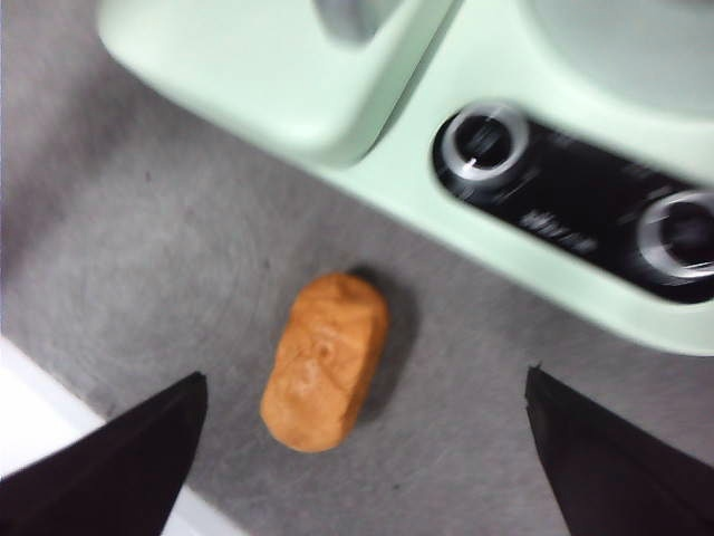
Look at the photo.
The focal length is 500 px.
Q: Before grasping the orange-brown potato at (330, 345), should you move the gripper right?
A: no
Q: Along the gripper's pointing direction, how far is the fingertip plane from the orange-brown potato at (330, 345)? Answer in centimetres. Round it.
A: 11 centimetres
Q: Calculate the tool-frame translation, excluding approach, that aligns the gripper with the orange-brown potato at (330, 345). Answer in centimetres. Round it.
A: left by 2 centimetres; down by 5 centimetres
